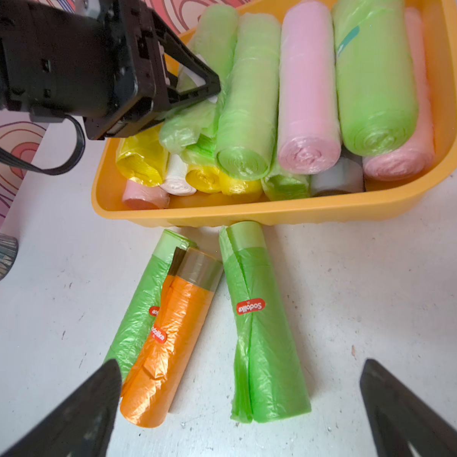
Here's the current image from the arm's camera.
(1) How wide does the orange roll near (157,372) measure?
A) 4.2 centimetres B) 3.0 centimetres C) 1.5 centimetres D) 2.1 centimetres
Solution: A
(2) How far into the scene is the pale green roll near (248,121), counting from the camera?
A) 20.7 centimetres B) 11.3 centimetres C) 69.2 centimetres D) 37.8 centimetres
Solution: A
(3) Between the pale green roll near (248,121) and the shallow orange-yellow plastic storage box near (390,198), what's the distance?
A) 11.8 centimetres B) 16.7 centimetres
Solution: A
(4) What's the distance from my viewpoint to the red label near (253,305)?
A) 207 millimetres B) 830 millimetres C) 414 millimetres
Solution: A
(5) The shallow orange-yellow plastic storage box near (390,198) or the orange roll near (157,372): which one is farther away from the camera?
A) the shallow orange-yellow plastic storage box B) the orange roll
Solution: B
